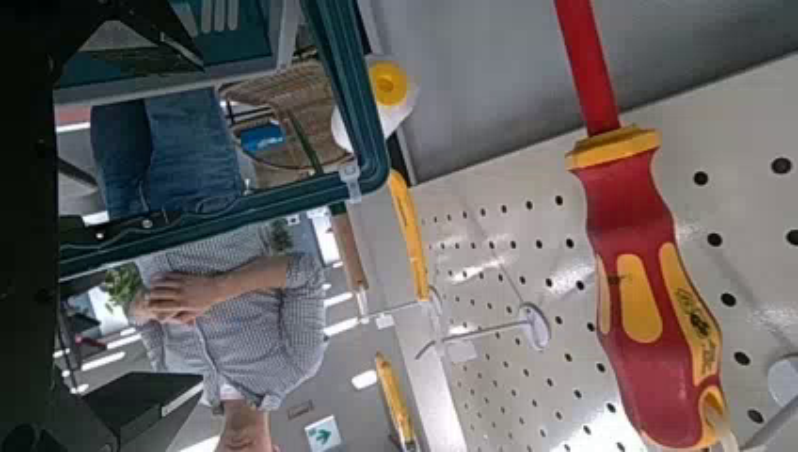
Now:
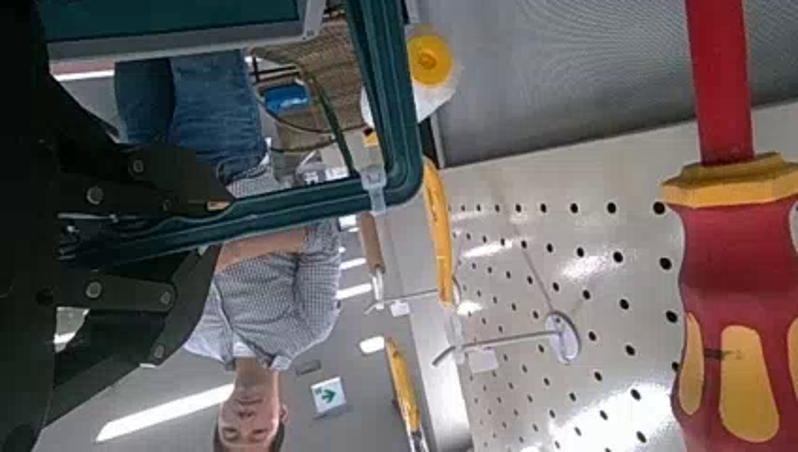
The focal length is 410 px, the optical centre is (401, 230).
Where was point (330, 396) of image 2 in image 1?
[325, 436]
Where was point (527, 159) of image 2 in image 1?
[486, 167]
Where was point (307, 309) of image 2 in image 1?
[294, 345]
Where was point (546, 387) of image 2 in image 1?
[526, 378]
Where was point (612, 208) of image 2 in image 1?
[559, 200]
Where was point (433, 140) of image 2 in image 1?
[403, 160]
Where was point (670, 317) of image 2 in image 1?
hidden
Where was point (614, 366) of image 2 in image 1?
[580, 344]
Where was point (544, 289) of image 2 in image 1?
[513, 283]
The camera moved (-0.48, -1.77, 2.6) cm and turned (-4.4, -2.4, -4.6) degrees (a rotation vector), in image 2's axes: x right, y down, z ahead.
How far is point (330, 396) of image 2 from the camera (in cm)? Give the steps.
In image 1: (325, 436)
Lens distortion: small
Without the rotation = (325, 436) rotated by (4.4, 2.4, 4.6) degrees = (331, 391)
Disparity in y = 391 - 396 = -5 px, too small to triangulate
Estimated depth ≈ 328.1 cm
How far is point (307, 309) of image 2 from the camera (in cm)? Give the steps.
In image 1: (294, 345)
Lens distortion: small
Without the rotation = (294, 345) rotated by (4.4, 2.4, 4.6) degrees = (306, 303)
Disparity in y = 303 - 309 = -6 px, too small to triangulate
Estimated depth ≈ 91.7 cm
